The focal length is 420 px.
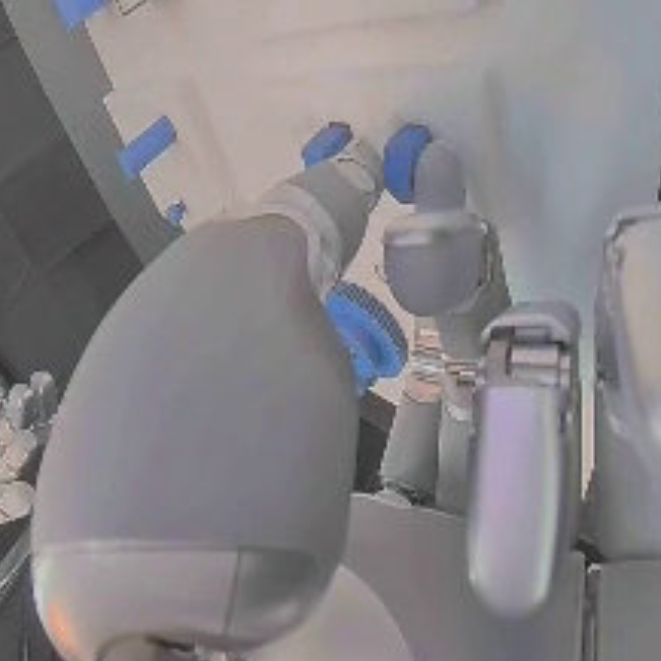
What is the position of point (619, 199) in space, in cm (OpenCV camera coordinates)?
(8.6, -2.9, 10.1)

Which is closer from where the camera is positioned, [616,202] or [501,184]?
[616,202]

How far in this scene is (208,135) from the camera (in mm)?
234

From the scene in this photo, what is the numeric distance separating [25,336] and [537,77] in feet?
4.66

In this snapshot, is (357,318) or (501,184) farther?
(357,318)

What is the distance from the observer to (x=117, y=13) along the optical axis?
23.2 centimetres

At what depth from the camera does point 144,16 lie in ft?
0.69

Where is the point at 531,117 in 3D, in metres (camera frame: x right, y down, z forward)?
(0.059, -0.050, 0.105)

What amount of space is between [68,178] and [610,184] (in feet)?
4.38

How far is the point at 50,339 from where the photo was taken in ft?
3.85

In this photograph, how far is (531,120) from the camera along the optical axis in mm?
106

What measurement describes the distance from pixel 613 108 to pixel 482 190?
0.05 meters

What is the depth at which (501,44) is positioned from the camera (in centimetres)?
9.7

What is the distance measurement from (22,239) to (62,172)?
19.5cm

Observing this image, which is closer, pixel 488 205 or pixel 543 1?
pixel 543 1

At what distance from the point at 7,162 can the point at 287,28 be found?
3.938 feet

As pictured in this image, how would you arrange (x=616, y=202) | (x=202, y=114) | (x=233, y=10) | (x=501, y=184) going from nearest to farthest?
1. (x=616, y=202)
2. (x=501, y=184)
3. (x=233, y=10)
4. (x=202, y=114)

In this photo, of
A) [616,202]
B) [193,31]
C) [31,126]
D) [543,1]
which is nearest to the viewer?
[543,1]

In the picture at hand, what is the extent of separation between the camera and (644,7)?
67mm

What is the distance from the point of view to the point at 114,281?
131.1cm

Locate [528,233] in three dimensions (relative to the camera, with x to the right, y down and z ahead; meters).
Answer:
(0.070, -0.027, 0.133)

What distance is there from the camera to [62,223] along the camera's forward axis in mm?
1096

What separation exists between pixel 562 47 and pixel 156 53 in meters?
0.24
